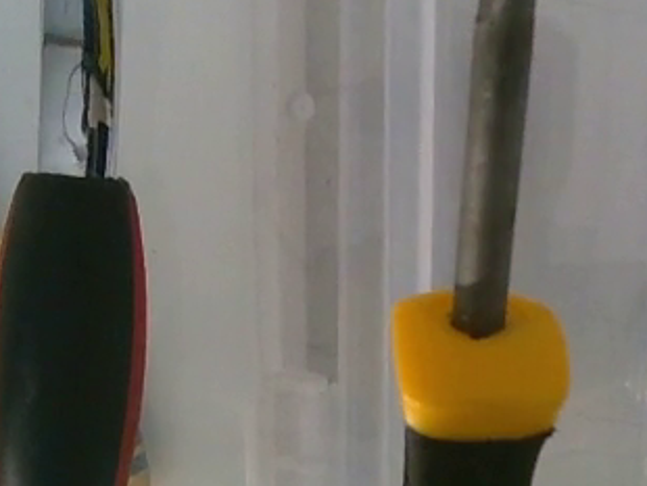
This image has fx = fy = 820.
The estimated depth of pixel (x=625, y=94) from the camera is 19.6 cm.
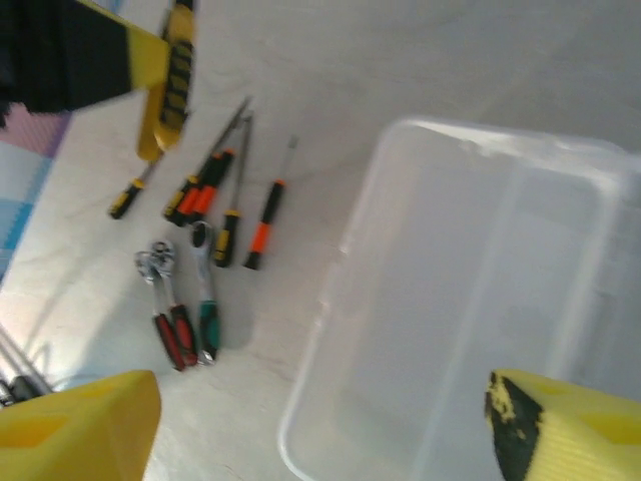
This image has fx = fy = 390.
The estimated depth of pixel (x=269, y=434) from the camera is 36.6 cm.
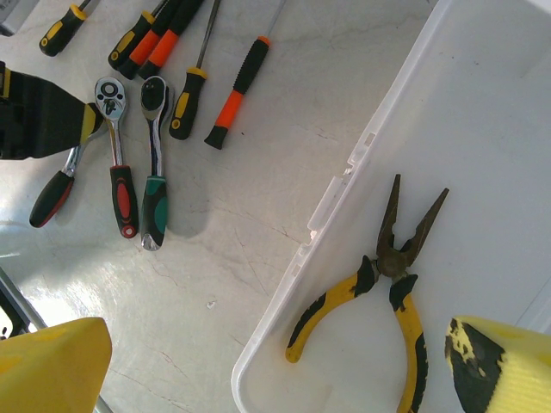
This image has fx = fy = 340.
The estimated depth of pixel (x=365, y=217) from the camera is 23.9 cm.
